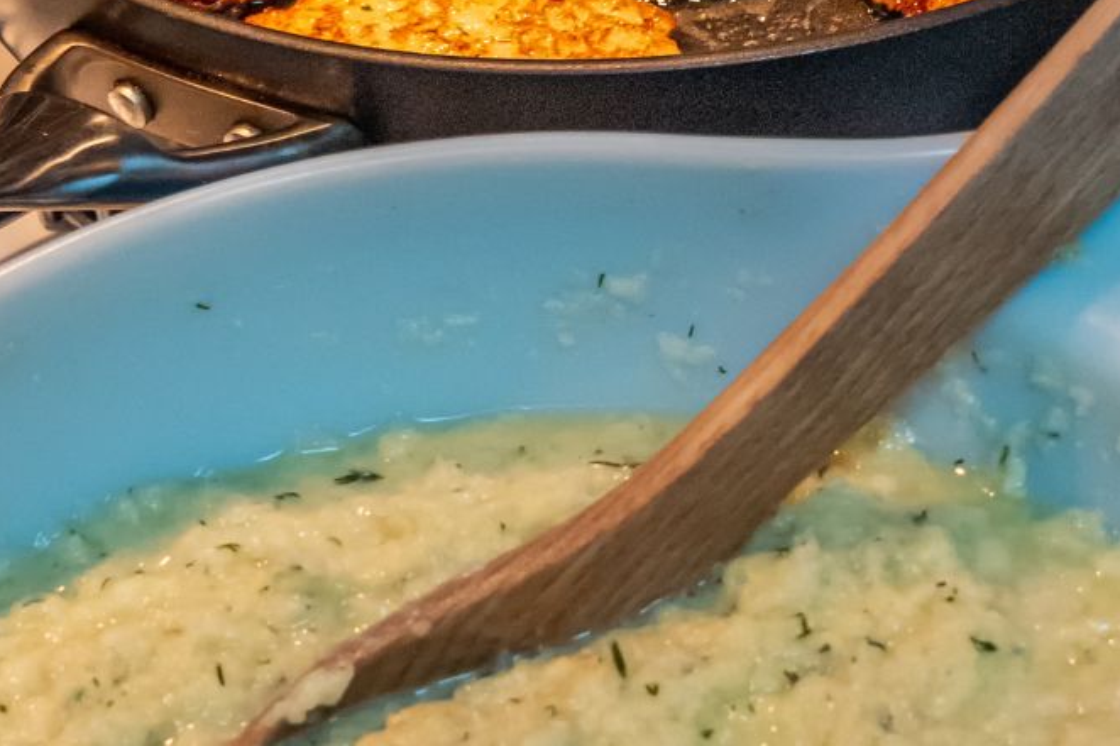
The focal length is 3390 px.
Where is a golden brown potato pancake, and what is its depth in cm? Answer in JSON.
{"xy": [474, 12], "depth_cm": 63.3}
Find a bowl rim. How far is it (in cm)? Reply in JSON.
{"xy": [442, 158], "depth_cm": 53.3}
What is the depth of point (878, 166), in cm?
52.6
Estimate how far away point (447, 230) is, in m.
0.540
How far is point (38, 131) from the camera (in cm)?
55.4
